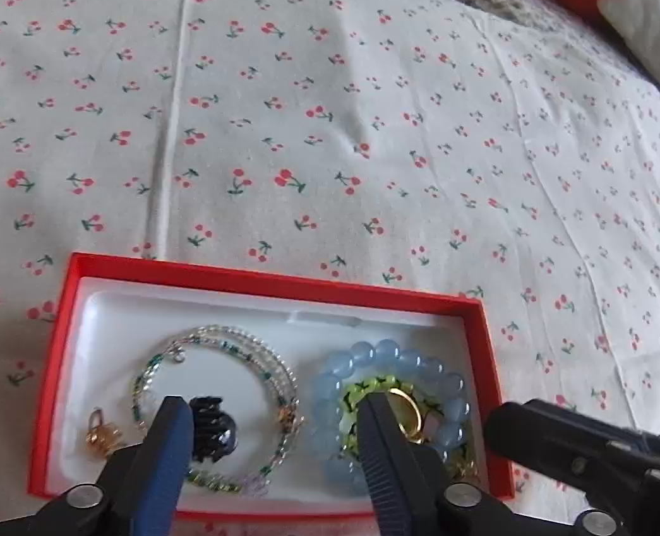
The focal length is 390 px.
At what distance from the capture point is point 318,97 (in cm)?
31.9

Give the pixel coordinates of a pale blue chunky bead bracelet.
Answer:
[396,355]

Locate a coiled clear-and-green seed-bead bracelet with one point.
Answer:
(228, 340)

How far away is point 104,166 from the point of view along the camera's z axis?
0.796 feet

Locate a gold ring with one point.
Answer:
(408, 410)

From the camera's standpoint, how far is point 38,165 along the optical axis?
0.23 m

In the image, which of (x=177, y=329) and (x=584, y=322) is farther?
(x=584, y=322)

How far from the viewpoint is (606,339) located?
0.29 meters

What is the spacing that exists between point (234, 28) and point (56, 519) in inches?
13.69

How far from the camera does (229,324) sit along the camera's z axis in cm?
18.4

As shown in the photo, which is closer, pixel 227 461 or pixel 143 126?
pixel 227 461

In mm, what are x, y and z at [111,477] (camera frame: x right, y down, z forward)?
(-44, 44, 81)

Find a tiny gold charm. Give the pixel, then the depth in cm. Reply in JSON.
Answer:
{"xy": [103, 434], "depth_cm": 14.5}

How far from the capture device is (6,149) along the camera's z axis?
22.7 cm

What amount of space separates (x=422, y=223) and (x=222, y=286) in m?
0.15

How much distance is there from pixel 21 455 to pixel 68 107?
220mm

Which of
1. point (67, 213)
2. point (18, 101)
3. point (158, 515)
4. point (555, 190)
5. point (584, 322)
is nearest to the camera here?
point (158, 515)

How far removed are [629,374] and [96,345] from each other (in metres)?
0.33

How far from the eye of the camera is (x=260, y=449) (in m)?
0.16

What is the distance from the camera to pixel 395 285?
0.865 ft

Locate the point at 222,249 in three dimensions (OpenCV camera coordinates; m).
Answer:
(-0.057, -0.010, 0.241)
